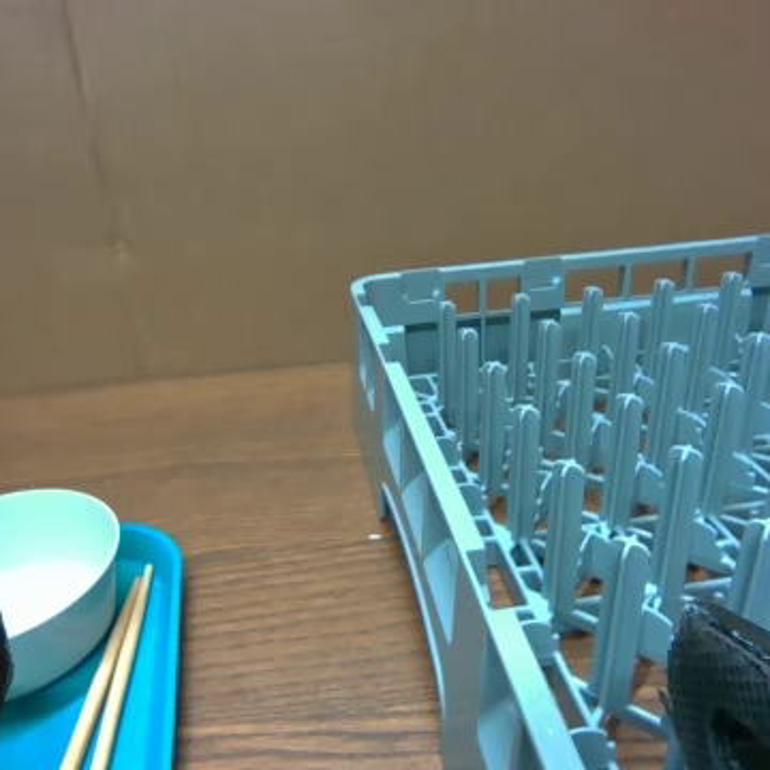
Question: how far left-right is the dish rack at (728, 428) relative to the hand
Answer: 19.5 cm to the right

Question: How far in front of the end effector tip, along its axis, is the dish rack at (728, 428)?
Answer: 23.4 cm

